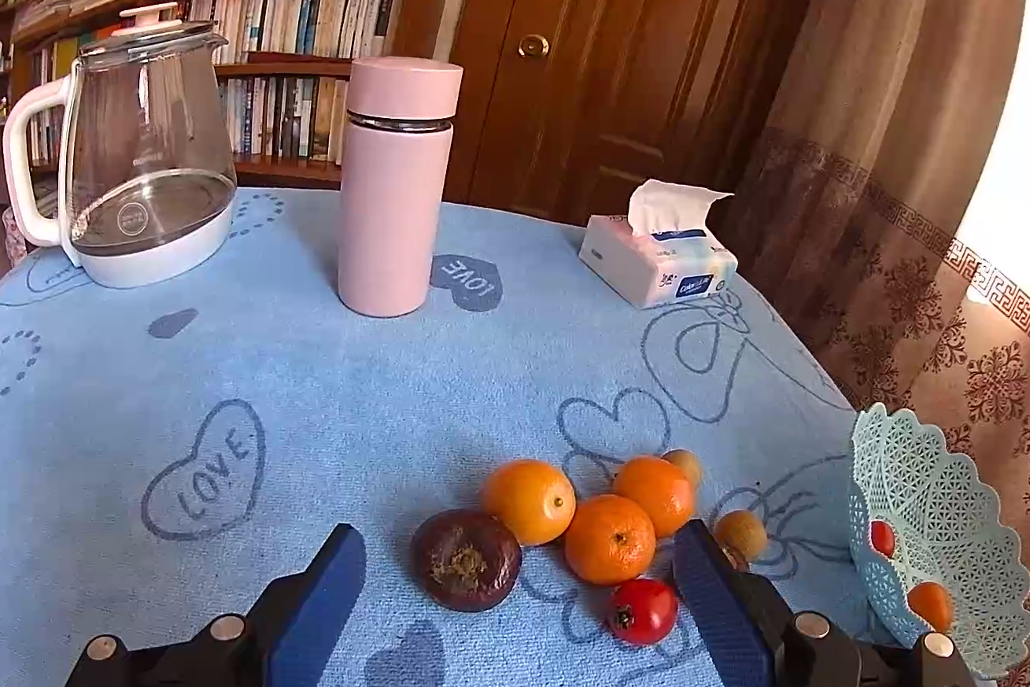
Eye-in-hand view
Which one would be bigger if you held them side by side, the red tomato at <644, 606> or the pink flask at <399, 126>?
the pink flask
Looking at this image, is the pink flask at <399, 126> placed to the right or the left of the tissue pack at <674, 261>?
left
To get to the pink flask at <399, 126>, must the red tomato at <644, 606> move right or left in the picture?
left
